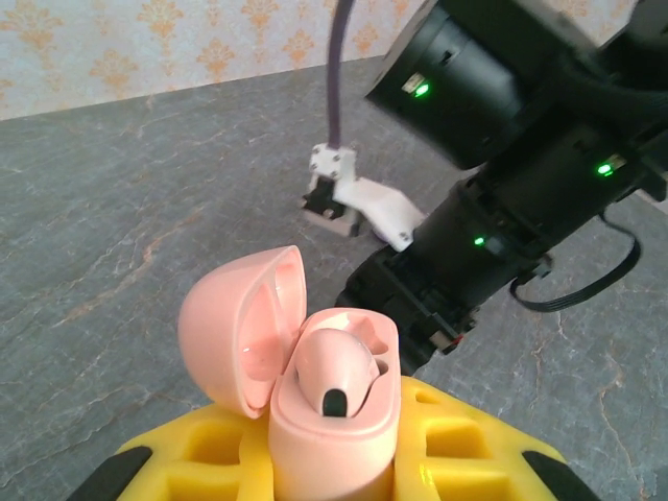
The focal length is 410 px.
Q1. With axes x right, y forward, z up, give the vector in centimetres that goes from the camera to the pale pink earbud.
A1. (0.1, 6.3, -1.8)

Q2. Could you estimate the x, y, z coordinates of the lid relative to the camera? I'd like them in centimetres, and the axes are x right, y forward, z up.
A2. (-1.4, 6.6, -1.0)

